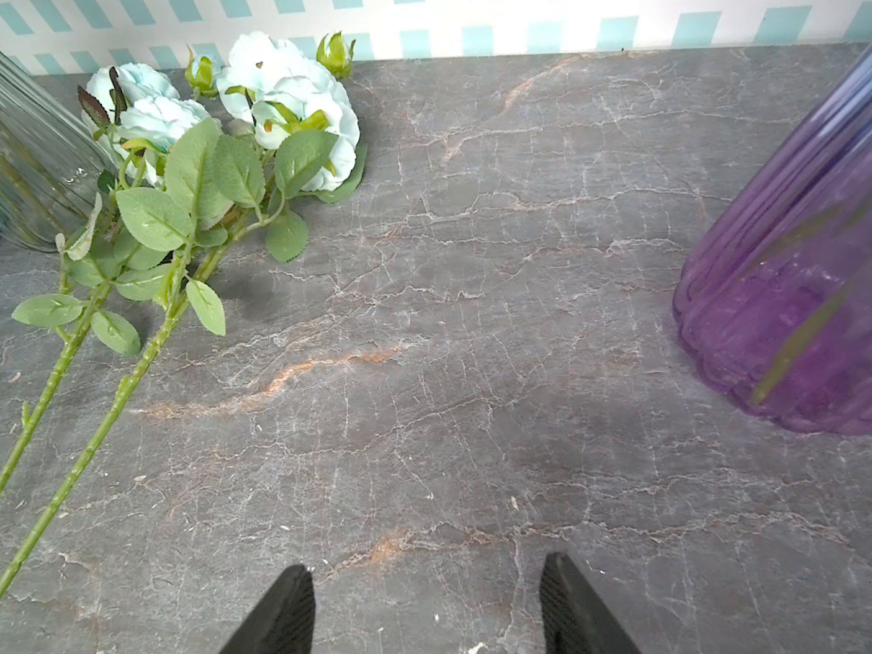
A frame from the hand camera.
jaw tip to the purple-blue vase near [849, 298] distance: 17.9 centimetres
fingertip-to-green stem near [30, 420] lateral offset: 24.9 centimetres to the left
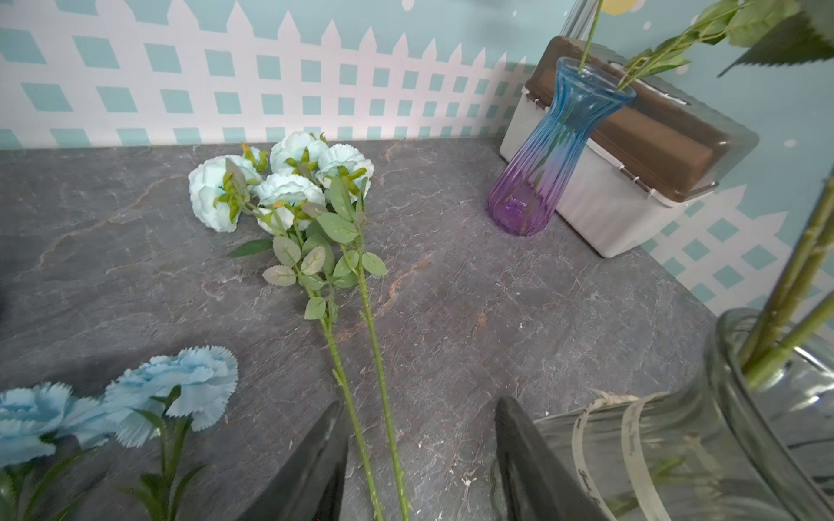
jaw tip to the thin green stem near [360, 270] distance: 22.3 centimetres
fingertip-to-large blue peony near [201, 370] lateral offset: 16.1 centimetres to the left
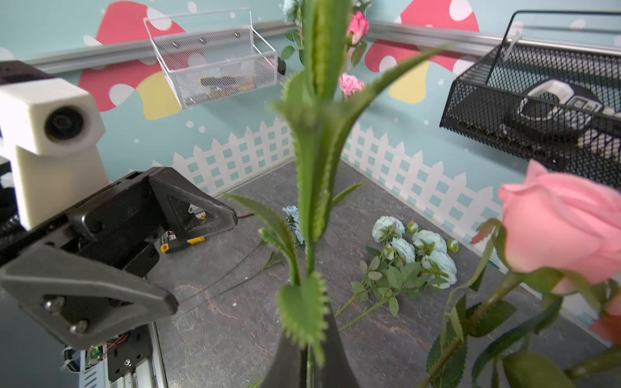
jaw tip to the green thorny stem near [512, 280] distance: 12.7 centimetres
